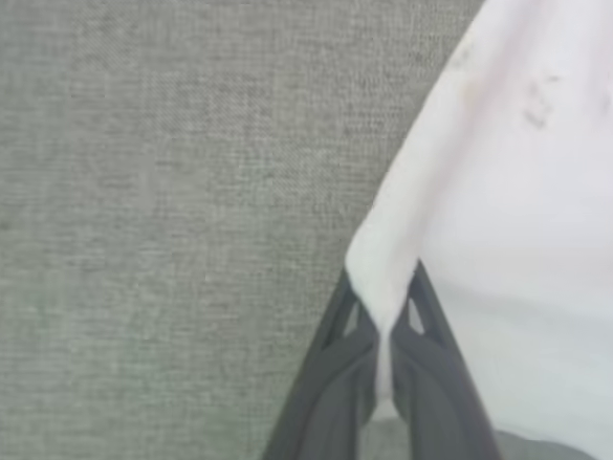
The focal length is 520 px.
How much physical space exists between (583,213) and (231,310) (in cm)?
9.7

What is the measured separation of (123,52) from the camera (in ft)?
0.511

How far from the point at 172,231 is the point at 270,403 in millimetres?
53

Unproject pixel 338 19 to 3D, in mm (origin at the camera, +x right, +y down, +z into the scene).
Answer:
(9, -61, 150)

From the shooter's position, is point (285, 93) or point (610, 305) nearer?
point (610, 305)

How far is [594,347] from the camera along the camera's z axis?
0.406ft

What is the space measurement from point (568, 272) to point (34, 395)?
142mm

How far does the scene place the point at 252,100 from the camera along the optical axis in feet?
0.487

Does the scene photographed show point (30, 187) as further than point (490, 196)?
Yes

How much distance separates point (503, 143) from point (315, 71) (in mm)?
56

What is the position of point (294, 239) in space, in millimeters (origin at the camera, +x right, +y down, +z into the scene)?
(-3, 2, 142)

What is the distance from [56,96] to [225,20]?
0.051m

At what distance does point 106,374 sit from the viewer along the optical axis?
14.4 centimetres

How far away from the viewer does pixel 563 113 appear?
0.131 m

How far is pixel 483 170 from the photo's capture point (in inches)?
5.13

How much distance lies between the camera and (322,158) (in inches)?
5.66

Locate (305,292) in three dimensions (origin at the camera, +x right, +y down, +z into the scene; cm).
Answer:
(0.0, 1.7, 14.0)

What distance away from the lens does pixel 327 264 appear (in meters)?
0.140

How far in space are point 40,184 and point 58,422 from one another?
0.063 meters

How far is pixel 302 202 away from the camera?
0.469ft

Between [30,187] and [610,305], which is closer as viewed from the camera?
[610,305]
